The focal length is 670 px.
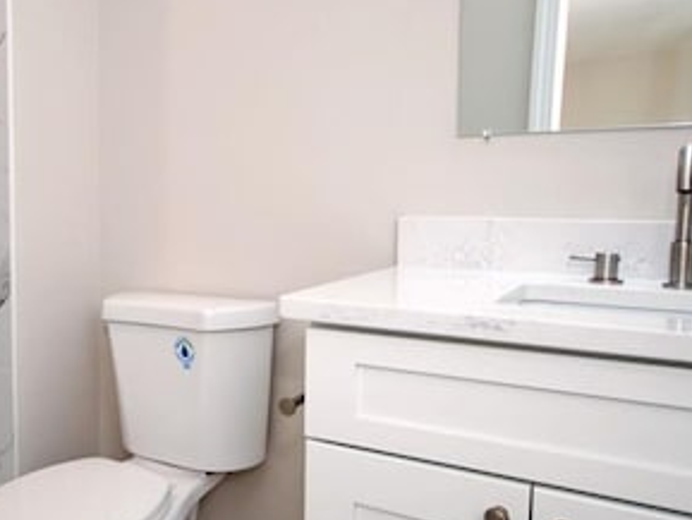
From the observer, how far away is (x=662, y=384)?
2.84ft

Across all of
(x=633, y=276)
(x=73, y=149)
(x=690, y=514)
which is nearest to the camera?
(x=690, y=514)

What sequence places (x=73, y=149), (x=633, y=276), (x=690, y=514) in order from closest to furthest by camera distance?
(x=690, y=514)
(x=633, y=276)
(x=73, y=149)

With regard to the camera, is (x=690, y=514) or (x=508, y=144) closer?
(x=690, y=514)

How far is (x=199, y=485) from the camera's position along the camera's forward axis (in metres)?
1.44

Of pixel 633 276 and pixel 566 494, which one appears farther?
pixel 633 276

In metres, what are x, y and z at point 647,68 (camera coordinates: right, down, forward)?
(0.52, -0.34, 1.34)

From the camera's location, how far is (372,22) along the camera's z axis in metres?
1.48

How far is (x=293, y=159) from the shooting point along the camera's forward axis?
1.56 meters

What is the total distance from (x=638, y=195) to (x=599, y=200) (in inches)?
2.3

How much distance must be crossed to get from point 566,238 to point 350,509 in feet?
2.21

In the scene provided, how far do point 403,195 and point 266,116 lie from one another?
1.23 ft

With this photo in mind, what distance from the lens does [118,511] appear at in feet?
3.92

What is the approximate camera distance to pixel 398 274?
4.49 ft

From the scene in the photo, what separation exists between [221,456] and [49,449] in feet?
1.60

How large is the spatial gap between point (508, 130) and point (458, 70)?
0.52 ft

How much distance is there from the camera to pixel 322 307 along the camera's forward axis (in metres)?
0.98

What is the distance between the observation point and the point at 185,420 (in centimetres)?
144

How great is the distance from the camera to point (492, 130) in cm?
143

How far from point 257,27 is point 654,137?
84 centimetres

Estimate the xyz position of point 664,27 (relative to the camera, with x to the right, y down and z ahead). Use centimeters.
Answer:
(54, -42, 135)

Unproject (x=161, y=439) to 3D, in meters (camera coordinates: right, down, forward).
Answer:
(-0.42, 0.41, 1.46)
